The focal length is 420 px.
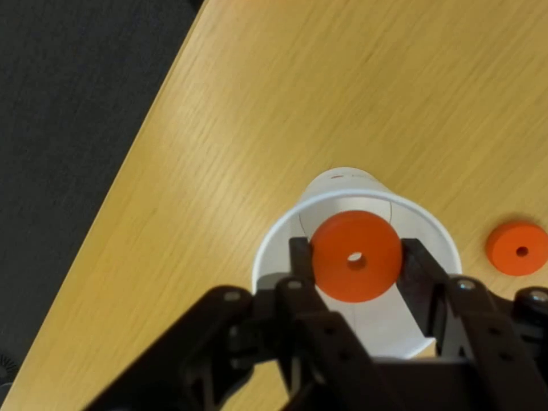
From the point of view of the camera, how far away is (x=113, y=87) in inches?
42.33

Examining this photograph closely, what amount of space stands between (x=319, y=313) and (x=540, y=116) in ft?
0.72

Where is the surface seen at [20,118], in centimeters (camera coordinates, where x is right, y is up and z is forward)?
(-67.6, 23.3, 113.3)

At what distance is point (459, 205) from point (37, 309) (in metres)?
1.42

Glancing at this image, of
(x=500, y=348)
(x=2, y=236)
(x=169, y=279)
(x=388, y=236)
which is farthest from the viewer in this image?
(x=2, y=236)

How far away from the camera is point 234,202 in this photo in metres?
0.29

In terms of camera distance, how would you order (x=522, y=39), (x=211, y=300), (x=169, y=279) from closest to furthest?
1. (x=211, y=300)
2. (x=522, y=39)
3. (x=169, y=279)

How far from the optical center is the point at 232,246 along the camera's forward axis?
303mm

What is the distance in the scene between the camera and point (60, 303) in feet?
1.11

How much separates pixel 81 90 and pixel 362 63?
1.02 metres

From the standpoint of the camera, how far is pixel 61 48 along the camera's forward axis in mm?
1062

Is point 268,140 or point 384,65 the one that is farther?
point 268,140

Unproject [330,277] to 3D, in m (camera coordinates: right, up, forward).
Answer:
(0.023, -0.029, 0.165)

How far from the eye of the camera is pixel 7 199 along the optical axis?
121.8cm

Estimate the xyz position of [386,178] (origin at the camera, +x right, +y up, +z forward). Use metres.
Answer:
(0.074, 0.018, 0.272)

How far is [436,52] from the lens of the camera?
0.800 ft

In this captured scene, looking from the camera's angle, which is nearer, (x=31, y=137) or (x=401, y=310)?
(x=401, y=310)

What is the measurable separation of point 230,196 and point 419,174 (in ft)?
0.41

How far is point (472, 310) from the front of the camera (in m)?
0.11

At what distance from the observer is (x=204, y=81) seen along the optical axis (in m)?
0.27

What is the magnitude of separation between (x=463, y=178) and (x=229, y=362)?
209 mm

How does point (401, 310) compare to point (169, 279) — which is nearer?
point (401, 310)

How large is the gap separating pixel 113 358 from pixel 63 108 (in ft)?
3.11
